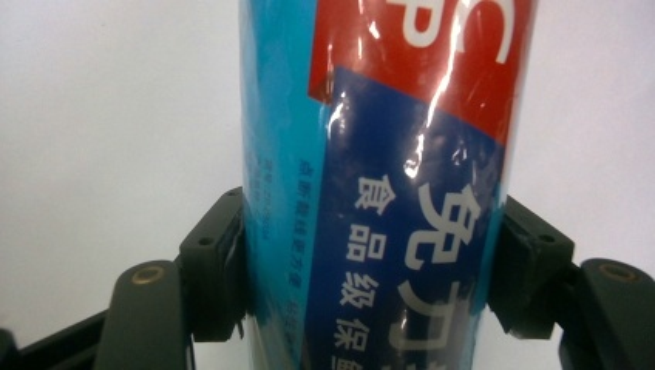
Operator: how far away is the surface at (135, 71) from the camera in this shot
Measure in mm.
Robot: The depth is 203 mm.
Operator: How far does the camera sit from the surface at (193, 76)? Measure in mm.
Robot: The surface at (193, 76) sits about 207 mm away.
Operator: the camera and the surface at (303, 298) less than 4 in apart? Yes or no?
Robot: Yes
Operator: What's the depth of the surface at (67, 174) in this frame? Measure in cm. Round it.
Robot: 19 cm, roughly.
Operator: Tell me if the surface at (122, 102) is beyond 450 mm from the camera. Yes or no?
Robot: No
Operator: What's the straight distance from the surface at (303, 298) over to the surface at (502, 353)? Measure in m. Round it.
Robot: The distance is about 0.21 m.
